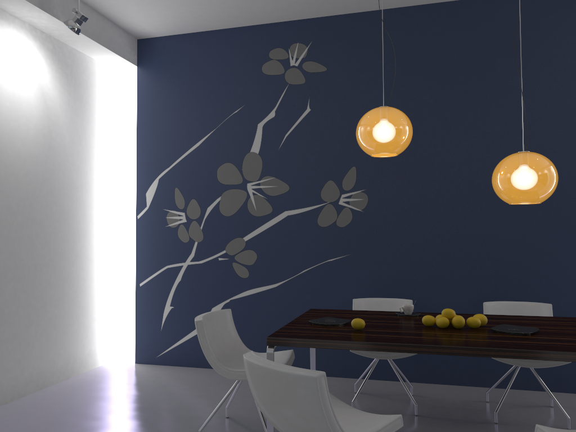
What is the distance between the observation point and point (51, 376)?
178 inches

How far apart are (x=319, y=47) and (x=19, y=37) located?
2.68 m

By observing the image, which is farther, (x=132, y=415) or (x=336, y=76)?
(x=336, y=76)

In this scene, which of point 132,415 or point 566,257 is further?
point 566,257

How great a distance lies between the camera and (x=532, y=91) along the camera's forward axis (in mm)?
4387

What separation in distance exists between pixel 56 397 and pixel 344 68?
3.91 m

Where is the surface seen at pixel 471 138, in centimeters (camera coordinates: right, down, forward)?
(166, -70, 451)

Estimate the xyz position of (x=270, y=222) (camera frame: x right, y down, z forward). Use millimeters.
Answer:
(-171, 64, 4970)

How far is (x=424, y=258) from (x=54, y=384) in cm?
358

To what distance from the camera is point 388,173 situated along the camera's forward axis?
4686 mm

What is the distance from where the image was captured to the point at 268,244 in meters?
4.97

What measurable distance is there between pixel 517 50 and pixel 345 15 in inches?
63.4

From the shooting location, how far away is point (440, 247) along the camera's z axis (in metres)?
4.54

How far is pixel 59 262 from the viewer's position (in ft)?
15.3

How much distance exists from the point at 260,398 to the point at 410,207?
2.89 meters

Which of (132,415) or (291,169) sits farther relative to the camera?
(291,169)

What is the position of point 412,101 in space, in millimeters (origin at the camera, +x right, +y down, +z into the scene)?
(1157, -1068, 4655)

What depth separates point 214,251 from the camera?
16.8ft

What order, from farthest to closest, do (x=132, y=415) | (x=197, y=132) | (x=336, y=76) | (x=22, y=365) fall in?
1. (x=197, y=132)
2. (x=336, y=76)
3. (x=22, y=365)
4. (x=132, y=415)

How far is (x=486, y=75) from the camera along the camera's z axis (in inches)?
177

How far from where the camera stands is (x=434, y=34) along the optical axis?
4625mm

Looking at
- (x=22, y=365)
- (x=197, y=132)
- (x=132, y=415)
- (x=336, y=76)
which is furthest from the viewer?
(x=197, y=132)

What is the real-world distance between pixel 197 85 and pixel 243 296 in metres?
2.25
